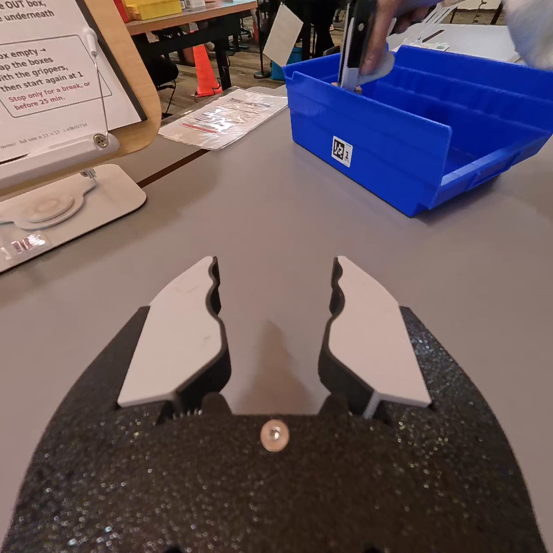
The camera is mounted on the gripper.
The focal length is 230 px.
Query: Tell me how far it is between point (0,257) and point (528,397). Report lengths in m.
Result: 0.530 metres
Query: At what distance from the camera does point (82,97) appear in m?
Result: 0.216 metres
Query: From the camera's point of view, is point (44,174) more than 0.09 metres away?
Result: yes
